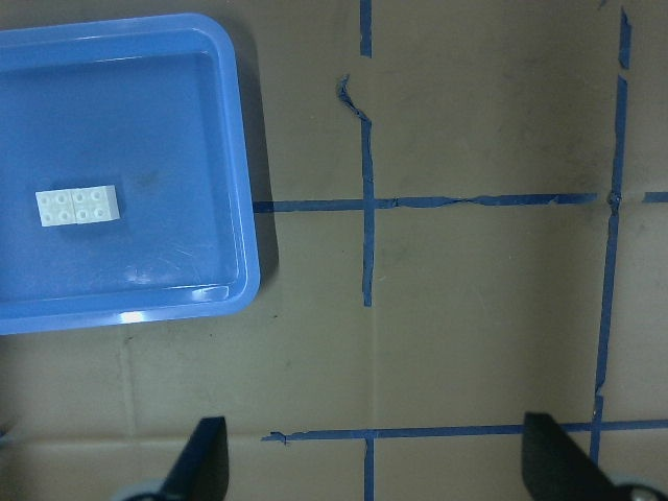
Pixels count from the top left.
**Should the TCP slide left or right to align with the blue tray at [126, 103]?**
left

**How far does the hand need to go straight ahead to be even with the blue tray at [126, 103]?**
around 30.5cm

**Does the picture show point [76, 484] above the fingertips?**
no

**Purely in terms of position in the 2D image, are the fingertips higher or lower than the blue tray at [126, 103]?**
lower

